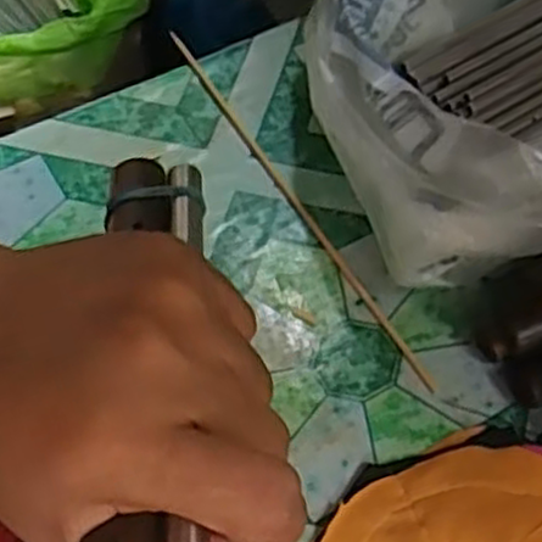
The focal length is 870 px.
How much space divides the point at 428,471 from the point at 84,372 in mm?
210

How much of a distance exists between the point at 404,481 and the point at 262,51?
0.253 metres

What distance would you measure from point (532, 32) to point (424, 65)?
0.190ft

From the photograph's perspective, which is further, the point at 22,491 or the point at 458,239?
the point at 458,239

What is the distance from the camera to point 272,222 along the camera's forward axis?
1.437 feet

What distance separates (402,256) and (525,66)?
0.438 feet

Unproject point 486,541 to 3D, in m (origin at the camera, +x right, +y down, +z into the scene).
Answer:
(0.089, 0.112, 0.356)

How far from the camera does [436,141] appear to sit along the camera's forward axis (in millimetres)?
387

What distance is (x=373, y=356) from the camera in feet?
1.320

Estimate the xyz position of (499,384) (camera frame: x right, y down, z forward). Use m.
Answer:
(0.104, 0.052, 0.398)

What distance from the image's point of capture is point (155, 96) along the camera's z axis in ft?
1.547

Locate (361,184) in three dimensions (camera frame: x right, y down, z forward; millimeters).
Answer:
(39, -37, 389)

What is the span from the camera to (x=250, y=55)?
491mm

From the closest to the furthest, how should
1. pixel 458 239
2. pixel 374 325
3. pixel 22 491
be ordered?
pixel 22 491
pixel 458 239
pixel 374 325

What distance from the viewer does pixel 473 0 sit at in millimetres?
475

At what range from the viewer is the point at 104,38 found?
0.649 metres

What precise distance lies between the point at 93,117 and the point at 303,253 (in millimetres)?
136

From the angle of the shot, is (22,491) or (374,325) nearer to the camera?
(22,491)

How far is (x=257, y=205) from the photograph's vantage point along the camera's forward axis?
442 millimetres

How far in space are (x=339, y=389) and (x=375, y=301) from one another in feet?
0.164

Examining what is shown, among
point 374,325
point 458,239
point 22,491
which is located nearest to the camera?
point 22,491

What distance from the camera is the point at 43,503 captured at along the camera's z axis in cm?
20.7
